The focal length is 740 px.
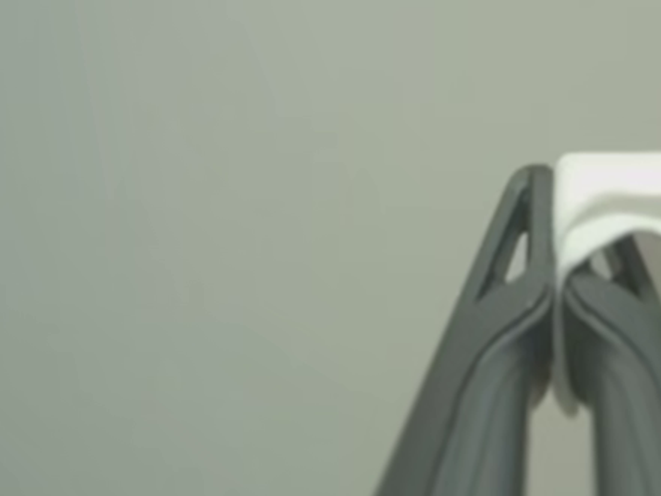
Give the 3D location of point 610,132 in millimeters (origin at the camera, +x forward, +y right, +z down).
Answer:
(262, 105, -43)

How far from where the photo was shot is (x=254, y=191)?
321mm

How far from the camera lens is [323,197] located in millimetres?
310

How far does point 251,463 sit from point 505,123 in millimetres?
180

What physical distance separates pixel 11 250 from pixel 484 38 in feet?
0.753

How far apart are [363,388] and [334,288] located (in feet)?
0.140

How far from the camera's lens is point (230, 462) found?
1.130 ft

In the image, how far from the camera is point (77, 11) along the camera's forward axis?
0.335 meters

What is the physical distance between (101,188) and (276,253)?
0.273ft

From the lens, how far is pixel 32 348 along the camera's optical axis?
1.217 feet

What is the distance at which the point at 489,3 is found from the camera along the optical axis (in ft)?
0.882

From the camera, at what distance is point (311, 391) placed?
32.6cm

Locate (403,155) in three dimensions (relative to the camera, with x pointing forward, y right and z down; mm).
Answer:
(294, 29, -37)

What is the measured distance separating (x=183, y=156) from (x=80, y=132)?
4.9 cm

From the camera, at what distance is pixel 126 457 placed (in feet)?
1.190

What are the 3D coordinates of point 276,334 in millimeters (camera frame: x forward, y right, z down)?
(327, -20, 35)

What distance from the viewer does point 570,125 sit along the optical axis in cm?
26.7
